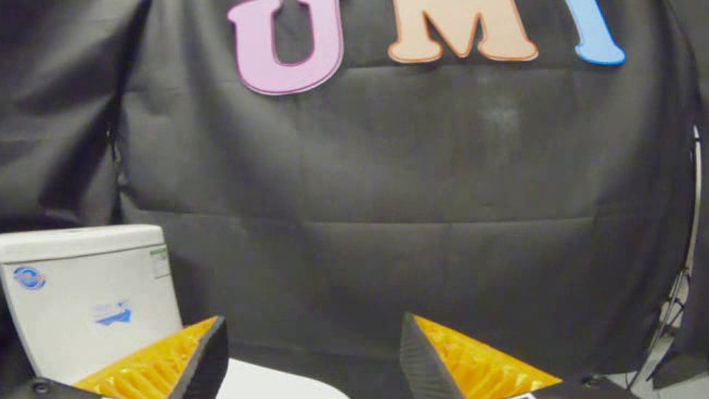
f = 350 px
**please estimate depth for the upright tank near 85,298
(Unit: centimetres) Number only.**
45

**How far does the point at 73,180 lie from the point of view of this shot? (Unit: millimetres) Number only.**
645

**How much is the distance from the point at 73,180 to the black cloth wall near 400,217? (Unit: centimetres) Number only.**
76

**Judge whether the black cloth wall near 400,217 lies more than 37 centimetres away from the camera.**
yep

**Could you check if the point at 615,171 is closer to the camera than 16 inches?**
nope

